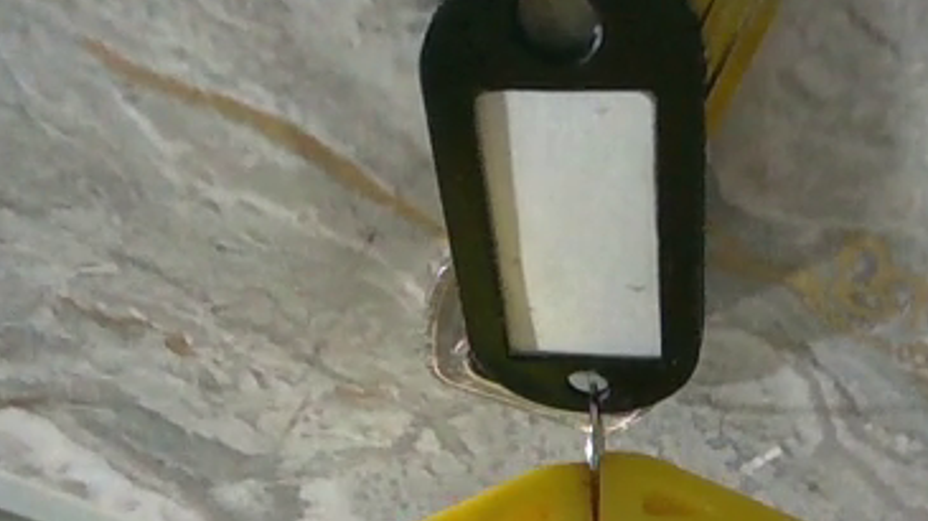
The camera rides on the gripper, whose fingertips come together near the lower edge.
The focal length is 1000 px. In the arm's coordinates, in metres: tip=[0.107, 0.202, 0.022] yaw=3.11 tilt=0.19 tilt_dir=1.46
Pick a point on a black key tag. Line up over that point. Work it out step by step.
Black key tag: at (560, 52)
Spot straight below the gripper: (594, 442)
Gap right in the picture: about -0.002 m
Gap up in the picture: about 0.045 m
Picture right, in the arm's axes = (cos(yaw), sin(yaw)) = (cos(3.11), sin(3.11)) = (-1.000, 0.032)
Picture up, in the arm's axes = (-sin(yaw), cos(yaw)) = (-0.032, -1.000)
Move = gap right * picture right + gap up * picture up = -0.002 * (-1.000, 0.032) + 0.045 * (-0.032, -1.000) = (0.001, -0.045) m
New position = tip + move = (0.107, 0.202) + (0.001, -0.045) = (0.108, 0.157) m
Distance to move = sqrt(0.001^2 + (-0.045)^2) = 0.045 m
Lined up before moving (within 0.02 m)? 0.045 >= 0.02, so no
